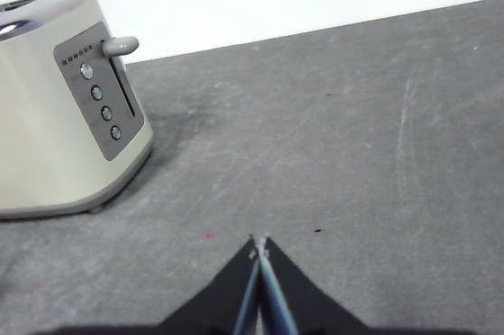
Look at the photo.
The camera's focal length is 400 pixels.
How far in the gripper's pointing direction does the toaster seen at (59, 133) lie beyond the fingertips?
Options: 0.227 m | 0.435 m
0.227 m
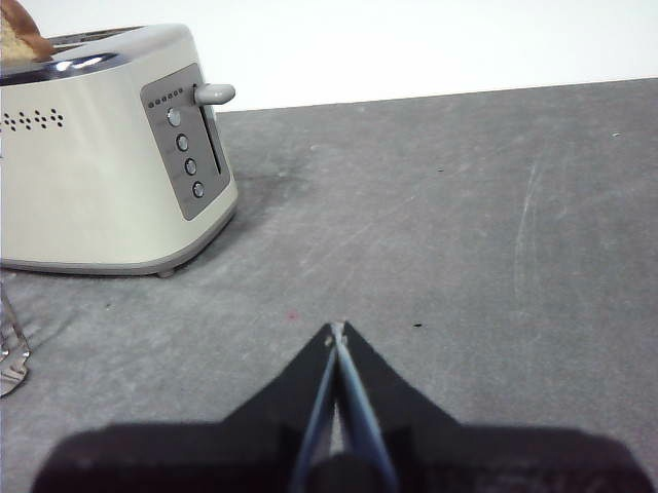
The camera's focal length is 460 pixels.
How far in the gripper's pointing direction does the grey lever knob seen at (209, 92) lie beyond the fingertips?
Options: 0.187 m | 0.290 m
0.290 m
